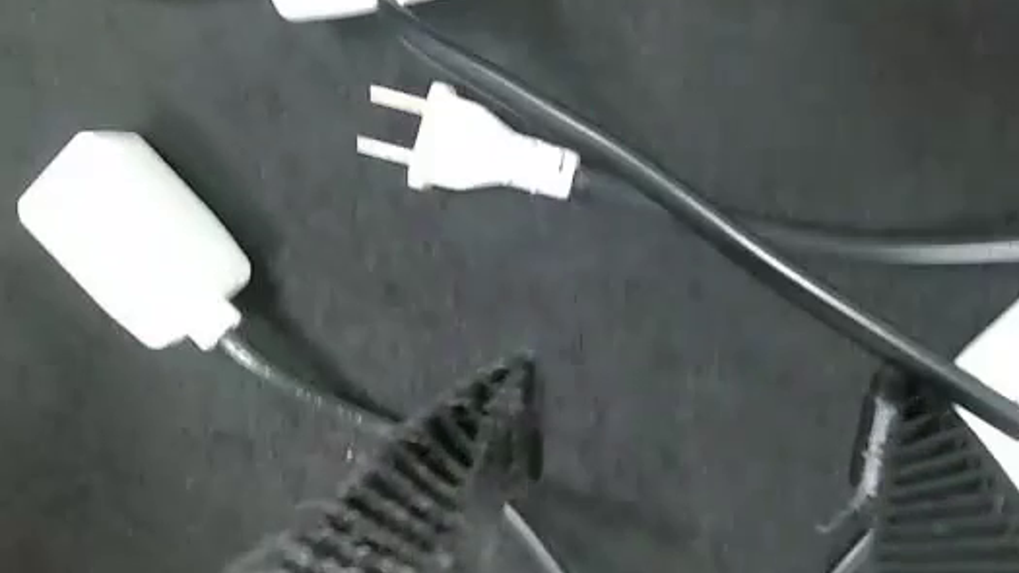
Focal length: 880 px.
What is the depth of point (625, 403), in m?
0.22
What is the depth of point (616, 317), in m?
0.22
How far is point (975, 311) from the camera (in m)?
0.21
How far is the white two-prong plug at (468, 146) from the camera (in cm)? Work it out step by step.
Physical size ≈ 2.1 cm
Opposite edges: (466, 191), (472, 101)
Size in the image = √((472 − 466)² + (191 − 101)²) = 90 px
Depth = focal length × physical size / size in the image = 880 × 2.1 / 90 = 20.5 cm
